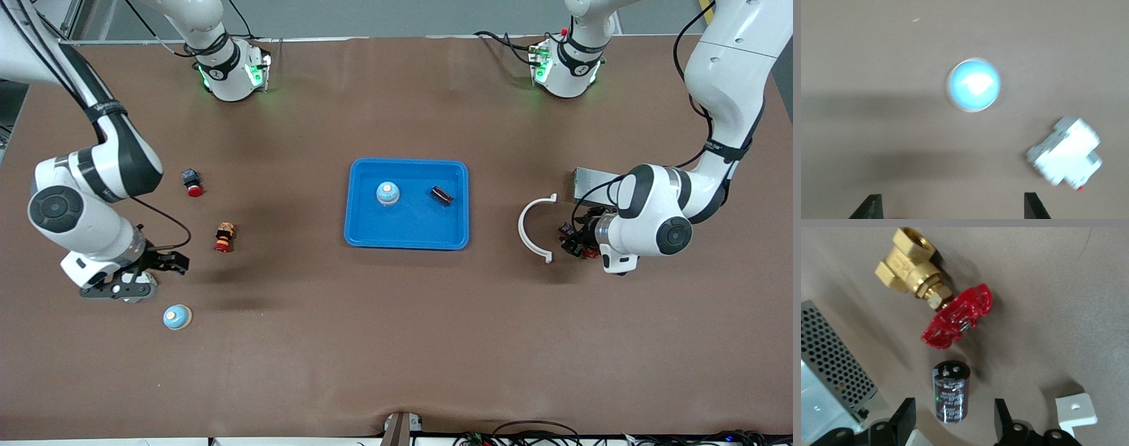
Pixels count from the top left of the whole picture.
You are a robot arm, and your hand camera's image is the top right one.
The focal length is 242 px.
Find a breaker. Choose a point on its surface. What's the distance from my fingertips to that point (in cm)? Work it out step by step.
Where the fingertips would meet: at (953, 197), depth ≈ 16.4 cm
Breaker: at (1066, 158), depth ≈ 29.0 cm
Ahead = object depth - fingertip depth = 29.0 - 16.4 = 12.6 cm
Right of the fingertips ≈ 12.8 cm
Down from the fingertips ≈ 0.0 cm
Straight-line distance = √(ahead² + right² + down²) = √(12.6² + 12.8² + 0.0²) = 18.0 cm
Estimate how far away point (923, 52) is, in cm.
29.5
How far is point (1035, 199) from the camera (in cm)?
13.6
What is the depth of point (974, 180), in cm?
31.4
